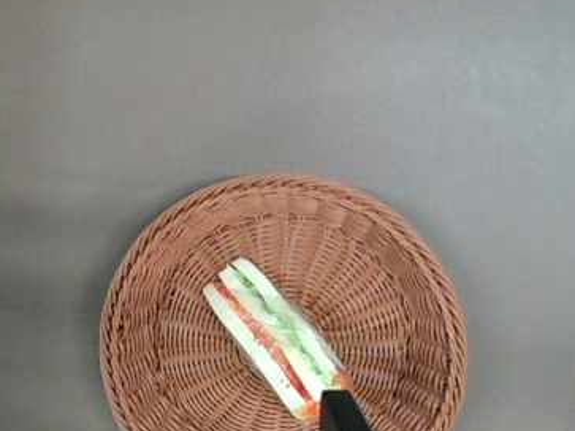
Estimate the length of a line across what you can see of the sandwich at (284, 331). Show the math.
Physical span ≈ 5.3 cm
Edges: (249, 359), (305, 315)
Span in the image = √((305 − 249)² + (359 − 315)²) = 71 px
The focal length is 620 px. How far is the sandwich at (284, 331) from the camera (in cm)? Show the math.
Distance from the camera = focal length × physical span ÷ span in the image = 620 × 5.3 ÷ 71 = 46.3 cm
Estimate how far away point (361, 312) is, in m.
0.52
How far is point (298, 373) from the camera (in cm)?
42.3
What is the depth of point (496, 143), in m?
0.51
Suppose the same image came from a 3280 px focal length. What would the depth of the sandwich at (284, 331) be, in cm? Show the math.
Distance from the camera = focal length × physical span ÷ span in the image = 3280 × 5.3 ÷ 71 = 244.8 cm
